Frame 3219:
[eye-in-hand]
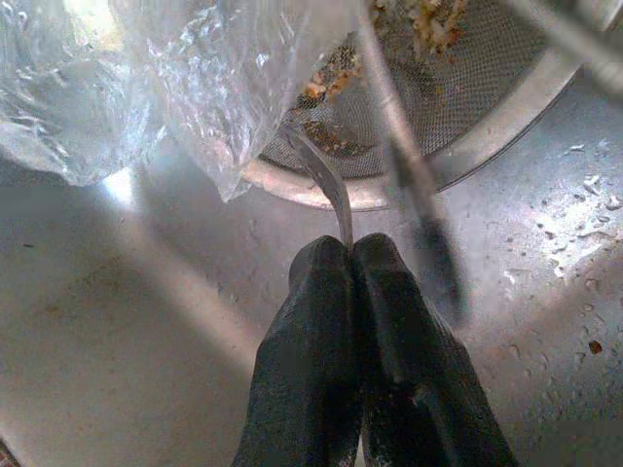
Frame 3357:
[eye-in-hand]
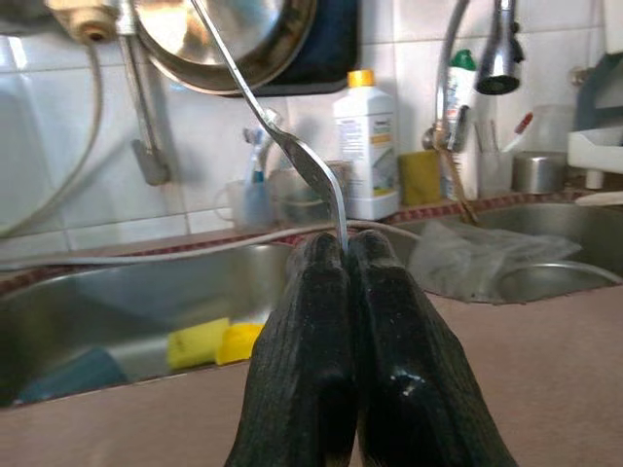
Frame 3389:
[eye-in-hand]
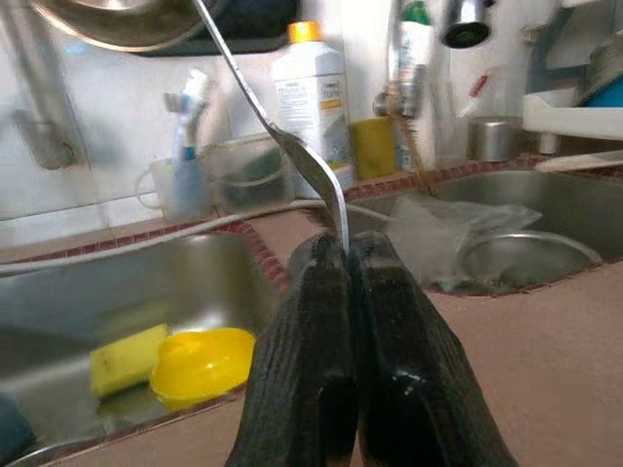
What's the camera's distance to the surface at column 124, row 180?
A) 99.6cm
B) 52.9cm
B
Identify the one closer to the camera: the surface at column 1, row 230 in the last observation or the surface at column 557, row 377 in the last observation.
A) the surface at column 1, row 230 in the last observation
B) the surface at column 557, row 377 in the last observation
B
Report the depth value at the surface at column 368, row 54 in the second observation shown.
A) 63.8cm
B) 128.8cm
A
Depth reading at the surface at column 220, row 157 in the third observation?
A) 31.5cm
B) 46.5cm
B
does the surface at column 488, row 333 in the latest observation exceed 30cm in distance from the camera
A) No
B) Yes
A
